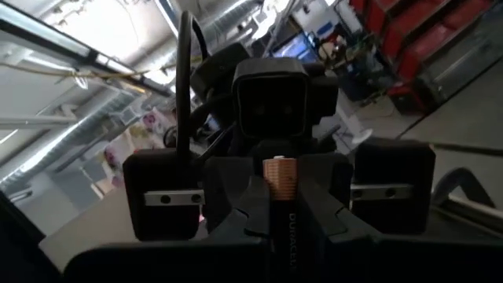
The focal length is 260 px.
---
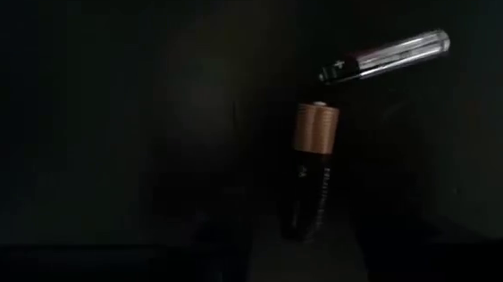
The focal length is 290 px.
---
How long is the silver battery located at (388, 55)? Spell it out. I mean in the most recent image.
four centimetres

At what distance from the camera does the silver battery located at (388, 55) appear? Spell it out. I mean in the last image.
nine centimetres

